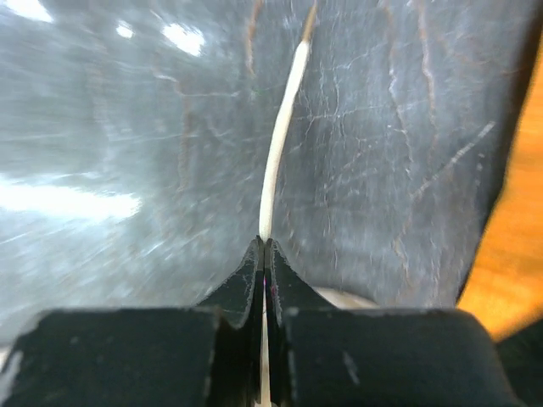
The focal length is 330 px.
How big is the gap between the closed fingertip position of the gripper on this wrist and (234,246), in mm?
30

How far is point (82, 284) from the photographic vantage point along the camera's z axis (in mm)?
159

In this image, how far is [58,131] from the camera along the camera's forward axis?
14.0cm

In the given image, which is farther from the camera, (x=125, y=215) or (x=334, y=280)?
(x=334, y=280)

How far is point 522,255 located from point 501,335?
0.176 ft

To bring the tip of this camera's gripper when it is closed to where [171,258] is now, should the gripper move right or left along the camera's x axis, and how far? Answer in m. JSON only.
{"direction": "left", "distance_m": 0.048}

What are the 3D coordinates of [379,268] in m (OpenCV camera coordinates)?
(0.067, 0.039, 0.202)

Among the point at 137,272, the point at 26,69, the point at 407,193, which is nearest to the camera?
the point at 26,69

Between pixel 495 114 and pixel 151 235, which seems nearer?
pixel 151 235

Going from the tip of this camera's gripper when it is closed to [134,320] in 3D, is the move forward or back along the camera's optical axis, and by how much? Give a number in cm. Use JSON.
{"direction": "back", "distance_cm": 11.4}

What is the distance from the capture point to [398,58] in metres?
0.17

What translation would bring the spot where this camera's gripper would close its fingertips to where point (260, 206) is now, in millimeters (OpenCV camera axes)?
(-3, -20, 23)

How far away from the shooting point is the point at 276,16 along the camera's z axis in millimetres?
151

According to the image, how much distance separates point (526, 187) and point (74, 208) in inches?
9.55

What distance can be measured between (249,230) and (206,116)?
0.199 feet

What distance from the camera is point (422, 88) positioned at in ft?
0.59

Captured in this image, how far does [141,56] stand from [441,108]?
15.8cm

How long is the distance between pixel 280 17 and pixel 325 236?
11.3 centimetres

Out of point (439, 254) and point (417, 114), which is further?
point (439, 254)

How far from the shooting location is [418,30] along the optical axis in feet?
0.56

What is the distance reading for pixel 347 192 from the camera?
183 millimetres

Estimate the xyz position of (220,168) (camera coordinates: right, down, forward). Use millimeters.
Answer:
(-24, -17, 162)

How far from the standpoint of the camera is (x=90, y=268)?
0.519ft

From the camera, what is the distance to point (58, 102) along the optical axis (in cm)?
13.8

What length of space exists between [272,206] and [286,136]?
0.120 feet

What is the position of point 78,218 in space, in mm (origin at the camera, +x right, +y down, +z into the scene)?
(-88, 7, 151)

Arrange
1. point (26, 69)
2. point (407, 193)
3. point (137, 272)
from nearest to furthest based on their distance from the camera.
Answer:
1. point (26, 69)
2. point (137, 272)
3. point (407, 193)
